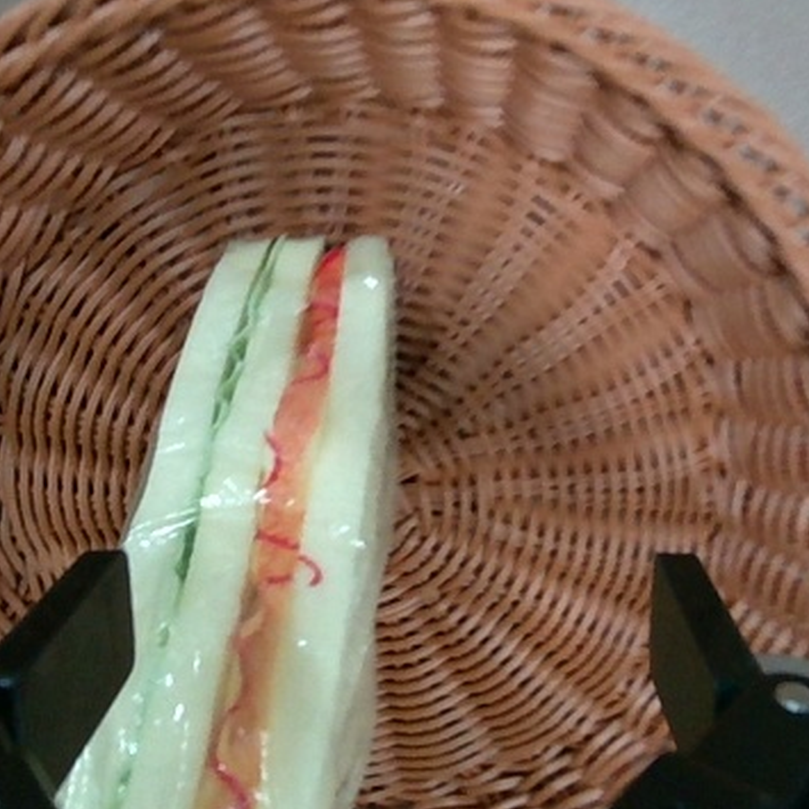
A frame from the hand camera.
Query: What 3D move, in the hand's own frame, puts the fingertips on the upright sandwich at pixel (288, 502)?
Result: Expressed in the hand's own frame, the displacement to the upright sandwich at pixel (288, 502) is 0.025 m to the left, 0.001 m up and 0.025 m forward.
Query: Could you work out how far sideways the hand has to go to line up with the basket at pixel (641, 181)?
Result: The lateral move that lines the hand up with the basket at pixel (641, 181) is 0.058 m to the right.
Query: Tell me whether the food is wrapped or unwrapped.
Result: It is wrapped in clear plastic.
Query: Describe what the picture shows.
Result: A plastic-wrapped sandwich with white bread and green and orange-red fillings sits in a round brown wicker basket, with dark gripper fingers at the lower edges.
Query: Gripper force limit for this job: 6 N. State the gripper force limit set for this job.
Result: The gripper force limit is 6 N.
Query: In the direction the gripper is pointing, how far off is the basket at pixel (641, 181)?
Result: Projected onto the approach axis, the distance from the fingertips to the basket at pixel (641, 181) comes to 0.077 m.
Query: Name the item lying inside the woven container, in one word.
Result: Sandwich
